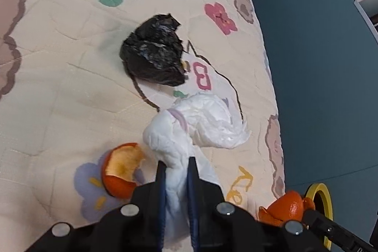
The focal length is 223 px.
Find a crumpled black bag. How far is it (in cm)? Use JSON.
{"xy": [155, 56], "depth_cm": 22.7}
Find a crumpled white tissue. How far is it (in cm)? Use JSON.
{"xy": [193, 127], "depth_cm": 13.8}
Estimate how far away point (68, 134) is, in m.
0.191
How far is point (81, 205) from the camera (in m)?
0.176
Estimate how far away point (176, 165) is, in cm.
10.9
